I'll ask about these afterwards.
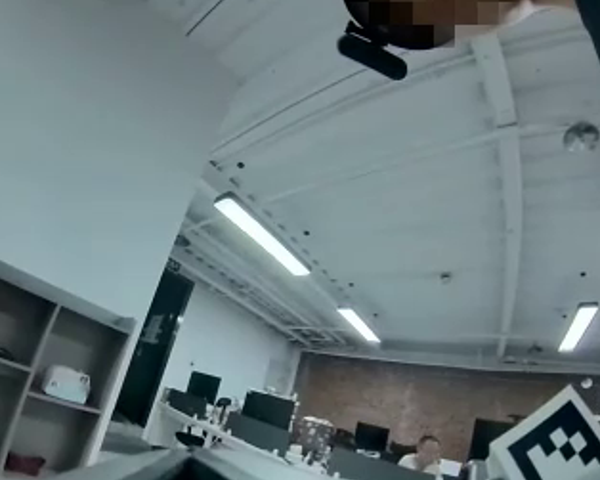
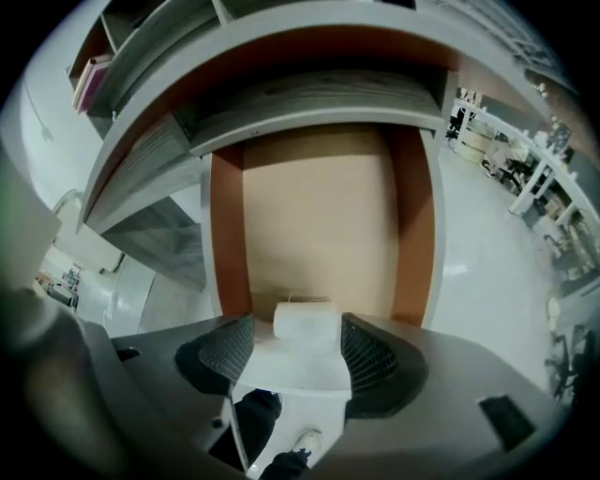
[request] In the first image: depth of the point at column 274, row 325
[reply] Its depth is about 5.44 m.
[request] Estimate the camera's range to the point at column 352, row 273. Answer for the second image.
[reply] Roughly 0.14 m.
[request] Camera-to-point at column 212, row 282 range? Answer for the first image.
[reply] 4.41 m, roughly.
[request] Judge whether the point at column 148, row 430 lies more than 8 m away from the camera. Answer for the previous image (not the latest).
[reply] No.
